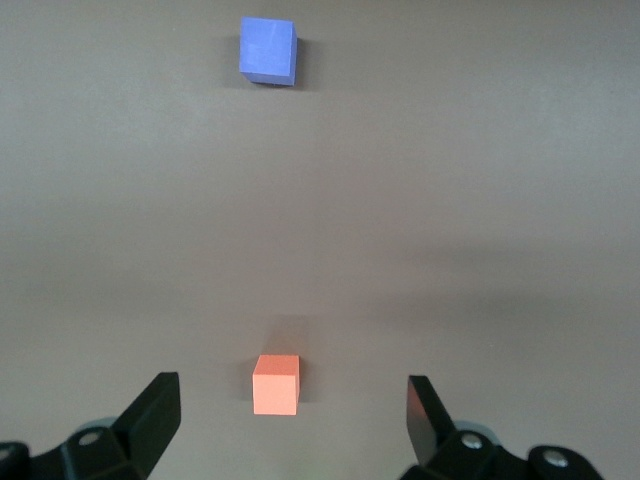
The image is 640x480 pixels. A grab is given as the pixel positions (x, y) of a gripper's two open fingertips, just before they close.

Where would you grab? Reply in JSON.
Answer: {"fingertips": [[250, 382], [305, 384]]}

